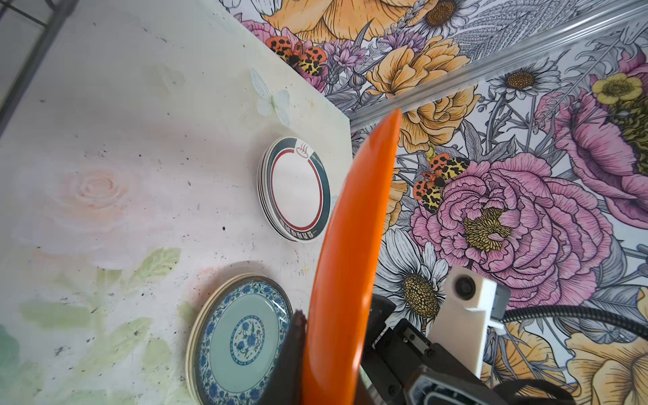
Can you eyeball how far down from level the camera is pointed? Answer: 34 deg.
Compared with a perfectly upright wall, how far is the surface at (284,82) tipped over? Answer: 90 deg.
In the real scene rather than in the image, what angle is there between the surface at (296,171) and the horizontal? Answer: 3 deg.
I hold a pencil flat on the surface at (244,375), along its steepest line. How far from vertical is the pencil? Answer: 83 deg.
